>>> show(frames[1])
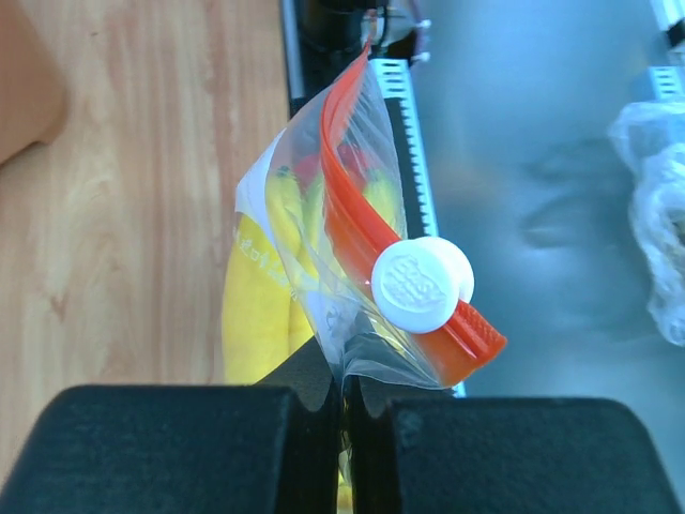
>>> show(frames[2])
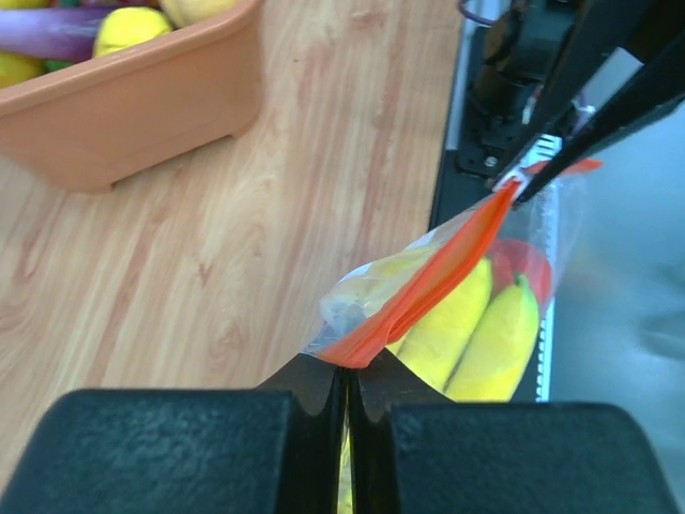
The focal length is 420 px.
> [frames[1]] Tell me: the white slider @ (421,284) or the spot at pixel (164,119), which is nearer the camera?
Looking at the white slider @ (421,284) and the spot at pixel (164,119), the camera sits closer to the white slider @ (421,284).
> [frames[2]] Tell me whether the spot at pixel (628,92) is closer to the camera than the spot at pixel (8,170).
Yes
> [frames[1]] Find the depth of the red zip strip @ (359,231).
The red zip strip @ (359,231) is at a depth of 8.4 cm.
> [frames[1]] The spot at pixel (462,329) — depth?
The scene depth at the spot at pixel (462,329) is 6.8 cm.
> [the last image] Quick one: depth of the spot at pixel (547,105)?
The distance between the lens and the spot at pixel (547,105) is 14.8 cm.
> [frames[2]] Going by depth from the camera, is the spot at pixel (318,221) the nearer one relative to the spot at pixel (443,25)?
Yes
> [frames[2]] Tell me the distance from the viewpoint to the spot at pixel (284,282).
The spot at pixel (284,282) lies at roughly 39.8 cm from the camera.
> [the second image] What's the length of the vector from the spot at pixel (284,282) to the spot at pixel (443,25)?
Straight-line distance, the spot at pixel (284,282) to the spot at pixel (443,25): 37.4 cm.
